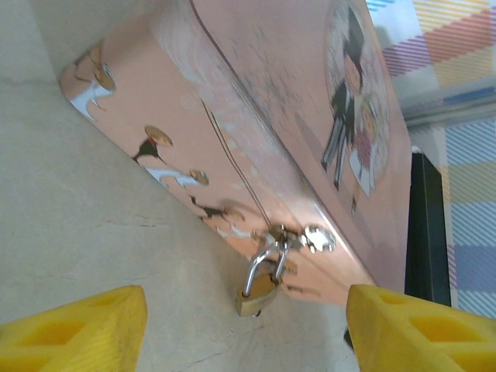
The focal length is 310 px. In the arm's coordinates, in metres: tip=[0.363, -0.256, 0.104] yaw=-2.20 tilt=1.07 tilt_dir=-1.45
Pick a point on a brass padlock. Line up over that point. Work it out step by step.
Brass padlock: pixel (260, 291)
Going straight down, the gripper lands at: (104, 283)
Error right in the picture ≈ 0.090 m
Error up in the picture ≈ -0.012 m
Picture right, in the arm's axes = (cos(yaw), sin(yaw)) = (cos(-2.20), sin(-2.20)) = (-0.589, -0.808)
Picture up, in the arm's axes = (-sin(yaw), cos(yaw)) = (0.808, -0.589)
Move = error right · picture right + error up · picture up = 0.090 · (-0.589, -0.808) + (-0.012) · (0.808, -0.589) = (-0.063, -0.066) m
Goal = tip + move = (0.363, -0.256) + (-0.063, -0.066) = (0.300, -0.322) m
Distance to move = √((-0.063)² + (-0.066)²) = 0.091 m
Lined up before moving (within 0.02 m)? 0.091 ≥ 0.02, so no
